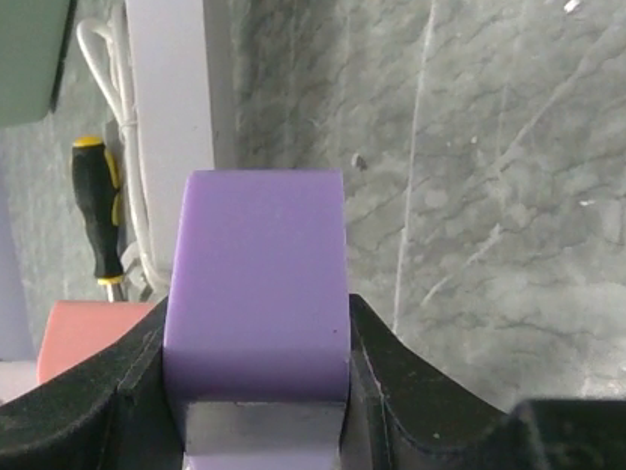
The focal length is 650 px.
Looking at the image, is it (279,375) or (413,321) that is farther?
(413,321)

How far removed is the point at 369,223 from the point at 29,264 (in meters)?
0.570

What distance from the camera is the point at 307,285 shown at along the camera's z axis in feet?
0.377

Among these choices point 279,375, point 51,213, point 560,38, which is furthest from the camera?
point 51,213

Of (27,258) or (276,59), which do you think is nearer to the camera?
(276,59)

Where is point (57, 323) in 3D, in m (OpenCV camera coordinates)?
(-0.068, 0.023, 0.171)

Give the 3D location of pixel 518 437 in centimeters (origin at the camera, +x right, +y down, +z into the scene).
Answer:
(1.1, 1.0, 3.4)

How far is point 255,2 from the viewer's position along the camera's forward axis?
0.943 feet

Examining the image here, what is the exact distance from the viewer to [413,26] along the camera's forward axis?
0.711 feet

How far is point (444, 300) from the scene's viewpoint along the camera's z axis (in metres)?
0.225

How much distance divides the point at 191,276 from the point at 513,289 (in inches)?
4.73

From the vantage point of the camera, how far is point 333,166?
0.857ft

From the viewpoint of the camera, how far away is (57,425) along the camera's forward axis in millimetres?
73

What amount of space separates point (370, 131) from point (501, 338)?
0.087m

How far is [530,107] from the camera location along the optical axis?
0.187m

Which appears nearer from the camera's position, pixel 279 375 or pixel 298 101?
pixel 279 375

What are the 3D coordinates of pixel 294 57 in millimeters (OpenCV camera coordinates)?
(-8, -74, 271)

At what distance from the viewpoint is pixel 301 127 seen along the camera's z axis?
274 mm

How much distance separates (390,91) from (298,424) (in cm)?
14.3

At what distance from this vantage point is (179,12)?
244mm

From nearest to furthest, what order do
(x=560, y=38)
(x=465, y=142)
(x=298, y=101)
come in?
1. (x=560, y=38)
2. (x=465, y=142)
3. (x=298, y=101)

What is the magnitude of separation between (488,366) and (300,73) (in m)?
0.137

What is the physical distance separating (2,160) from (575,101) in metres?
0.716
